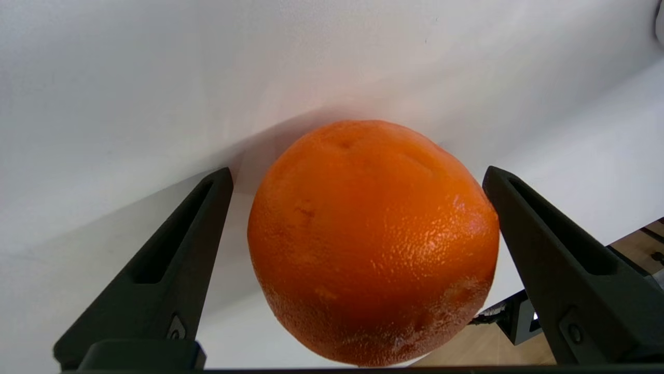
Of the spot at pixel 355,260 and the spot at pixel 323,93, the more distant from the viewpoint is the spot at pixel 323,93.
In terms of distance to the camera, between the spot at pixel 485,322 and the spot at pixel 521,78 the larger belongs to the spot at pixel 485,322.
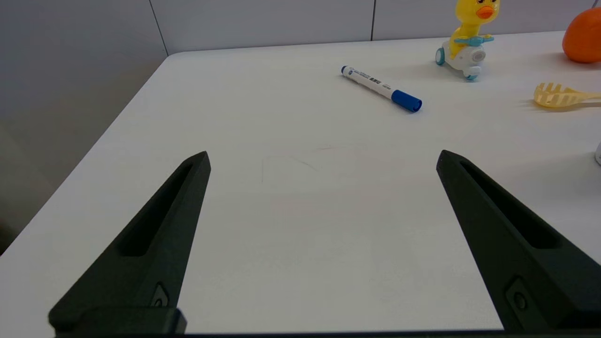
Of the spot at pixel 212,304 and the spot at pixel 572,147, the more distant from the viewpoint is the spot at pixel 572,147.
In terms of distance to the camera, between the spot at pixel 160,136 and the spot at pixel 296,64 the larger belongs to the spot at pixel 296,64.
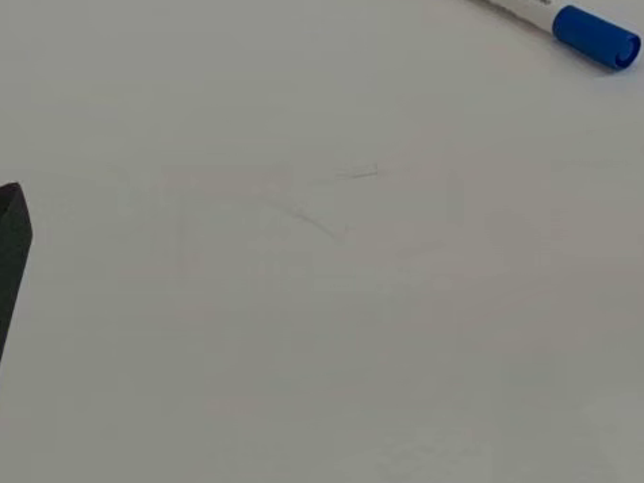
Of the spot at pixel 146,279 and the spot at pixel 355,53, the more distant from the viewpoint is the spot at pixel 355,53.
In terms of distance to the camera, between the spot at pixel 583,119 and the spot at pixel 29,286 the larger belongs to the spot at pixel 583,119.
